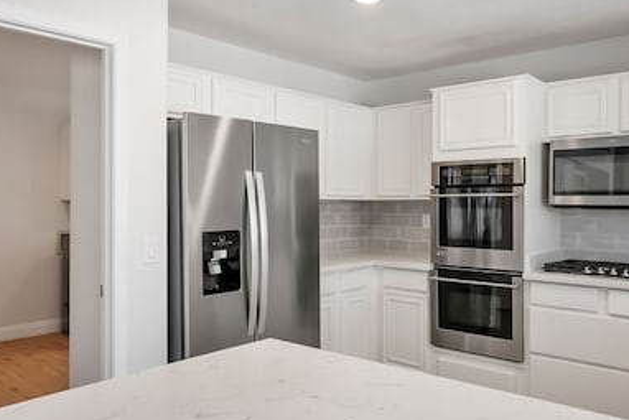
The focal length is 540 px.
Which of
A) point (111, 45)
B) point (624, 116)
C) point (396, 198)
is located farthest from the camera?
point (396, 198)

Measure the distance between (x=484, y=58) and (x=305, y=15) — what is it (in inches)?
59.9

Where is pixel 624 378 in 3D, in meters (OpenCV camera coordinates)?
(1.68, 0.91, 2.70)

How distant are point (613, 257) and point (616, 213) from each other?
291 millimetres

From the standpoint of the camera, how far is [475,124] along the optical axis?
3.38 meters

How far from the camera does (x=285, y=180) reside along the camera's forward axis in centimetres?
301

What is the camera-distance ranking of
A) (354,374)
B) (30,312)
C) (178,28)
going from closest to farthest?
(354,374) < (178,28) < (30,312)

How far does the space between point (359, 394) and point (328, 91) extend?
365cm

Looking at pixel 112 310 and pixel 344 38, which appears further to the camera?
pixel 344 38

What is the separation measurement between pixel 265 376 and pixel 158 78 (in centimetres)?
182

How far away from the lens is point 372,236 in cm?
475

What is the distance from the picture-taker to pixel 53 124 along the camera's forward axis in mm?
5801

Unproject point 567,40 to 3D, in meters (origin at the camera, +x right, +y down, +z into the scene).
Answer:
(1.67, -1.12, 3.36)

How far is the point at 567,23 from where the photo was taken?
3.05 m

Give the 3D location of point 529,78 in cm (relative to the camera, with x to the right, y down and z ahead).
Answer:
(133, -82, 318)

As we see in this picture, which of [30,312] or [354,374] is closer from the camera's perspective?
[354,374]

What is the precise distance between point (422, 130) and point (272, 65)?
122cm

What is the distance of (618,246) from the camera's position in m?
3.25

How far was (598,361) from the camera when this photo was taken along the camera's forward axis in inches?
110

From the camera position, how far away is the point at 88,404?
3.77 feet

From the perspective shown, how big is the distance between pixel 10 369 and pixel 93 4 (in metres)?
3.37

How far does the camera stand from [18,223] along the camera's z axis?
561 cm

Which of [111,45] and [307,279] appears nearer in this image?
[111,45]
